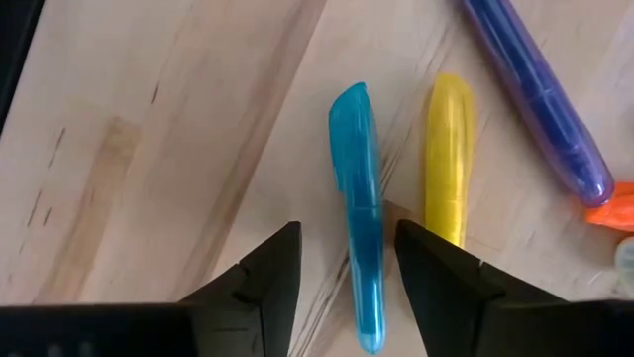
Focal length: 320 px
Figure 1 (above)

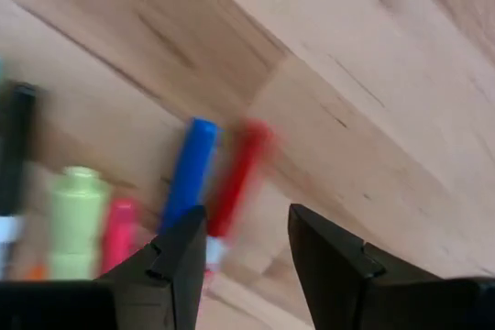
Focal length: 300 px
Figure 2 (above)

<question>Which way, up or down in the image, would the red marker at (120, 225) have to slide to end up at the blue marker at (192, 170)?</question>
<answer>Up</answer>
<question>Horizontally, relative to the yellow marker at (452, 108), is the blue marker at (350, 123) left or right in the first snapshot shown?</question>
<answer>Left</answer>
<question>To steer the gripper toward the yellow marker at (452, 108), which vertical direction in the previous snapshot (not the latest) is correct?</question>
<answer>Up</answer>
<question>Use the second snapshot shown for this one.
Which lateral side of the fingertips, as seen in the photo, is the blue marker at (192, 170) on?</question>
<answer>Left</answer>
